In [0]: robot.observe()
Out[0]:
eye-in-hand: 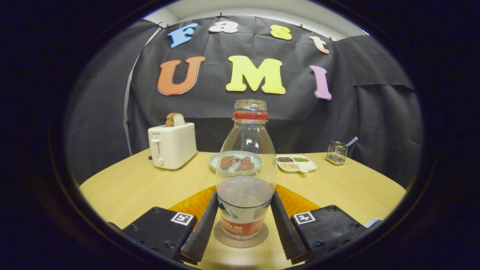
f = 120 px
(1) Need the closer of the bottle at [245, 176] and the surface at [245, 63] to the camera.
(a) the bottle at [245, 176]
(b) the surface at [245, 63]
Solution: (a)
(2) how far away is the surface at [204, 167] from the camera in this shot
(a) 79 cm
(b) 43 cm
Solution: (b)
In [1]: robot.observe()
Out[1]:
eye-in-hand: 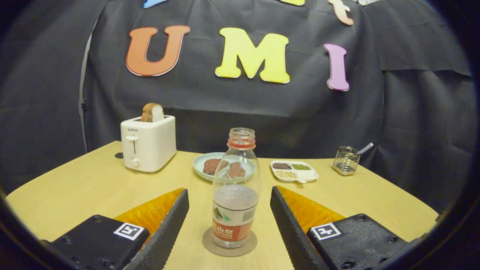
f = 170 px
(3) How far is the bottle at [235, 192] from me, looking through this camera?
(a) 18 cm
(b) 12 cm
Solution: (a)
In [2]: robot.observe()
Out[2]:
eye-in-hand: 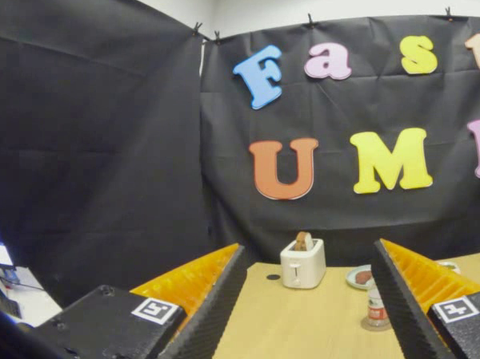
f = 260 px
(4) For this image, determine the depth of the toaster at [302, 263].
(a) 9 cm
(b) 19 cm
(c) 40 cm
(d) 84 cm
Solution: (d)
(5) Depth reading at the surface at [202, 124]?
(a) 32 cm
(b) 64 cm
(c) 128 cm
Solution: (c)
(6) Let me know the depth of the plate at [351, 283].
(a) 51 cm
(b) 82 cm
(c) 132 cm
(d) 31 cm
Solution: (b)
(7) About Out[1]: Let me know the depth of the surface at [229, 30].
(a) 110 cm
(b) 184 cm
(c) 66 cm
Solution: (c)
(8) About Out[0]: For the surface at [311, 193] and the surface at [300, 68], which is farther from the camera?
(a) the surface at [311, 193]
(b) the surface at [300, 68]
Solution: (b)
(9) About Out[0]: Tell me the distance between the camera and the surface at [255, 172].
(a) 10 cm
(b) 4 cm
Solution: (a)
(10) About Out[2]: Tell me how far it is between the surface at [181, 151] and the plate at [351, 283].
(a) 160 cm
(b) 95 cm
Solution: (b)
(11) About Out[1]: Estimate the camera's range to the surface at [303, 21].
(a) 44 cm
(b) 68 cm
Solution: (b)
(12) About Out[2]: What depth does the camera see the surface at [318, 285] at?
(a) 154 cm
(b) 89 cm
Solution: (b)
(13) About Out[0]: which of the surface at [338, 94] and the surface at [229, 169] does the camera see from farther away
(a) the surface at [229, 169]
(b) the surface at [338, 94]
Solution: (b)
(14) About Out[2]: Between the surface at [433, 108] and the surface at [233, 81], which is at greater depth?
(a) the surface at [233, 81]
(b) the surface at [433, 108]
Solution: (a)
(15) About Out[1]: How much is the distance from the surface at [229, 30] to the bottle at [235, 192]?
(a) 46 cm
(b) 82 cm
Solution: (b)
